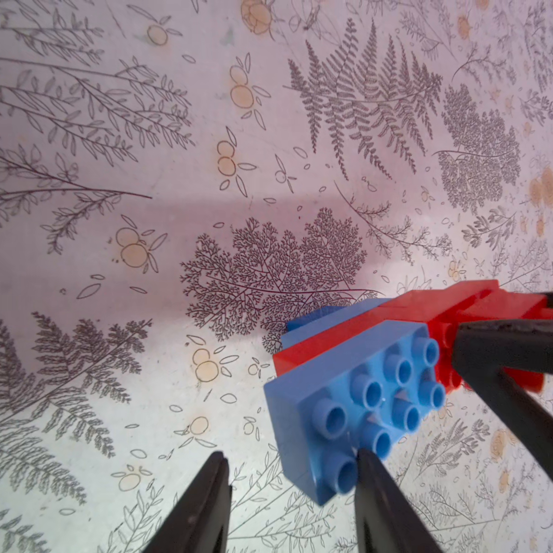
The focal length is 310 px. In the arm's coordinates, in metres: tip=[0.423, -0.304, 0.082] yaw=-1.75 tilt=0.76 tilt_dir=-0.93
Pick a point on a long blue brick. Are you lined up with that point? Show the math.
Long blue brick: pixel (360, 396)
Going straight down, the gripper lands at: (295, 462)
Error right in the picture ≈ 0.010 m
Error up in the picture ≈ 0.021 m
Picture right, in the arm's axes = (cos(yaw), sin(yaw)) = (cos(-1.75), sin(-1.75)) = (-0.178, -0.984)
Picture up, in the arm's axes = (-sin(yaw), cos(yaw)) = (0.984, -0.178)
Move = error right × picture right + error up × picture up = 0.010 × (-0.178, -0.984) + 0.021 × (0.984, -0.178) = (0.019, -0.014) m
New position = tip + move = (0.423, -0.304) + (0.019, -0.014) = (0.442, -0.318) m
Distance to move = √(0.019² + (-0.014)²) = 0.024 m
Lined up (within 0.02 m)? 0.024 ≥ 0.02, so no
